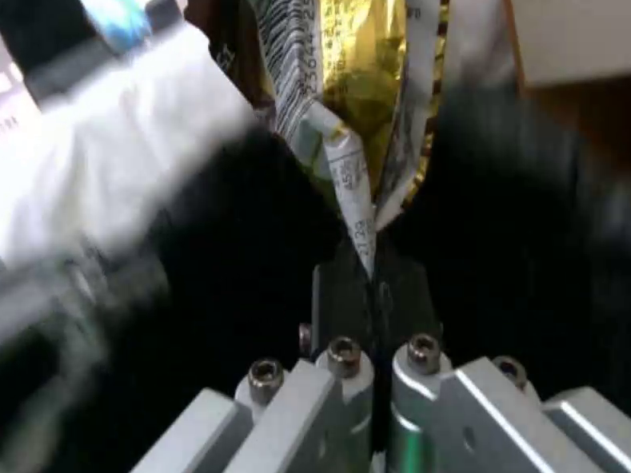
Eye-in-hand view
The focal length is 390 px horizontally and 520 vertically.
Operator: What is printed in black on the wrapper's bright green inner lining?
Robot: The shiny lining is gold, not bright green.
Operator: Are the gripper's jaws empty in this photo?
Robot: No, they are pinching part of a wrapper.
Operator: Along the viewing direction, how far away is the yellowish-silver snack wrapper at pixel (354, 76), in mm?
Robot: 110 mm.
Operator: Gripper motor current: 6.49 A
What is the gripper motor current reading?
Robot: The gripper motor current is 6.49 A.
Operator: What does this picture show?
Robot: A robotic gripper with grey links and dark fingertips holds a torn, shiny wrapper above a dark, blurry background with pale items around it.
